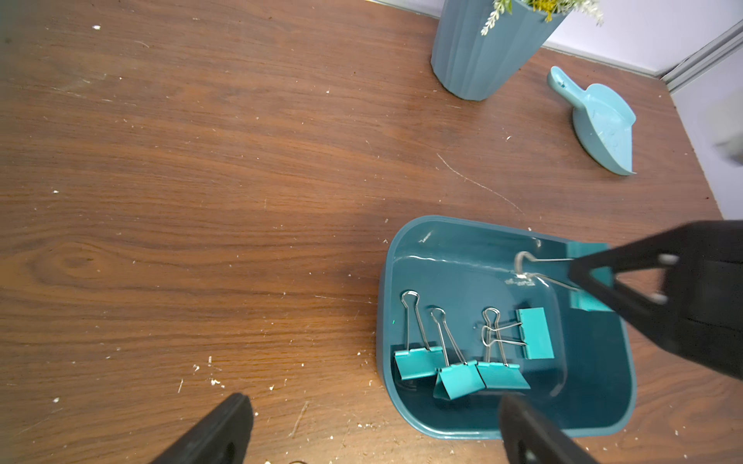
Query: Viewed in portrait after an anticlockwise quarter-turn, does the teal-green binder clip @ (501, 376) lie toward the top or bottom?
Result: top
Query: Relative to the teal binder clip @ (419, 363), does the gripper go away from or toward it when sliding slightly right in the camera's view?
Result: toward
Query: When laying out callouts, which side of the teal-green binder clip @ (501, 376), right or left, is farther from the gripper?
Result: right
